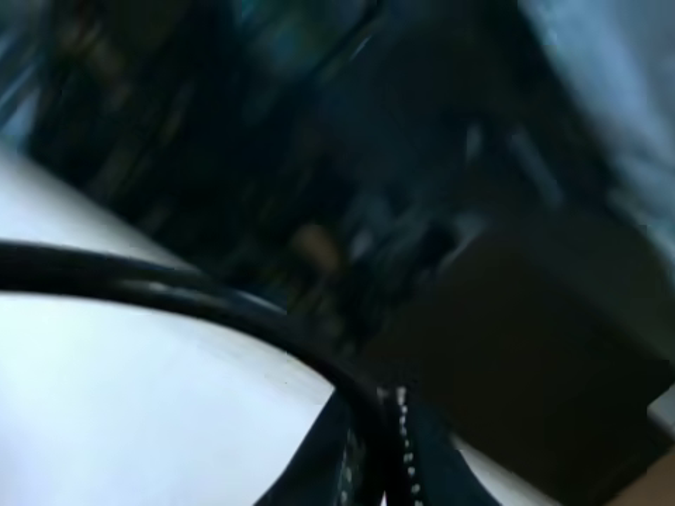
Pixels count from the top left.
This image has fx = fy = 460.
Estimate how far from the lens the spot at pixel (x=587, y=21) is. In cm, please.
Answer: 166.9 centimeters
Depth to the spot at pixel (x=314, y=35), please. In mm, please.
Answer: 2011 millimeters
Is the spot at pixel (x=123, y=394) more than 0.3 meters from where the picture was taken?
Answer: yes
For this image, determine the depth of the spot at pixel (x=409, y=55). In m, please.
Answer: 2.119 meters
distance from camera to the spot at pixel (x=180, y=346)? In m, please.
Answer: 0.463 meters
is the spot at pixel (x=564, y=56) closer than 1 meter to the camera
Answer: no
